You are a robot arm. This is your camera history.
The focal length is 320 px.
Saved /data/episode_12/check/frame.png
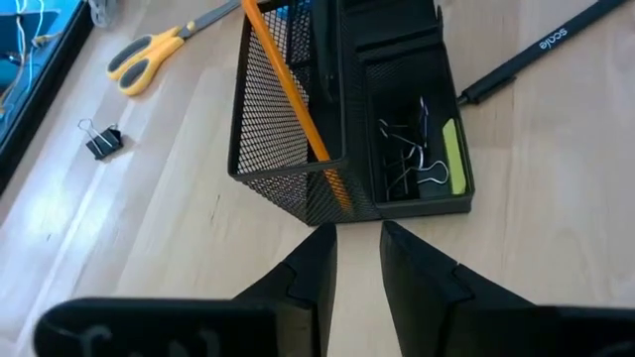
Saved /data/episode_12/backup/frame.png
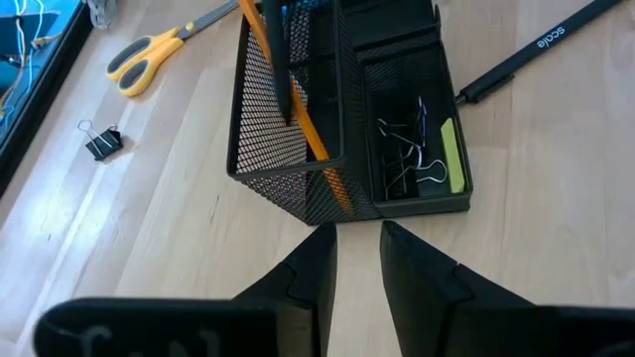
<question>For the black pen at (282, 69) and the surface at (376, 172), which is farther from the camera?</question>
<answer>The surface at (376, 172), by depth.</answer>
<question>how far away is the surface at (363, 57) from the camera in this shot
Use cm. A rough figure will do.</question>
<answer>Roughly 22 cm from the viewpoint.</answer>
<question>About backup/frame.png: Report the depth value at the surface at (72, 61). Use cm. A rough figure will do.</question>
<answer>43 cm.</answer>
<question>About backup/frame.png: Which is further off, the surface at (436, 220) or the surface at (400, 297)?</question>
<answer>That's the surface at (436, 220).</answer>
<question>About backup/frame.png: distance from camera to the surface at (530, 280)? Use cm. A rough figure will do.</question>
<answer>17 cm from the camera.</answer>
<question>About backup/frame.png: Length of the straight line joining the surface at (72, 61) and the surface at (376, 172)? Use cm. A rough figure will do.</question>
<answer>Approximately 46 cm.</answer>
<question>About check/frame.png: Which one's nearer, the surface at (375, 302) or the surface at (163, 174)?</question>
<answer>The surface at (375, 302), it seems.</answer>
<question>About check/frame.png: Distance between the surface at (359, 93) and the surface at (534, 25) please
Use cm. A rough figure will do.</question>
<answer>I get 14 cm.</answer>
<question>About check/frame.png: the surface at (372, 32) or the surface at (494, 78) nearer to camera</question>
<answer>Should be the surface at (494, 78).</answer>
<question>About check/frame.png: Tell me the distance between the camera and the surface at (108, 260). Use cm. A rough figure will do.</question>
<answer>The surface at (108, 260) sits about 28 cm away.</answer>
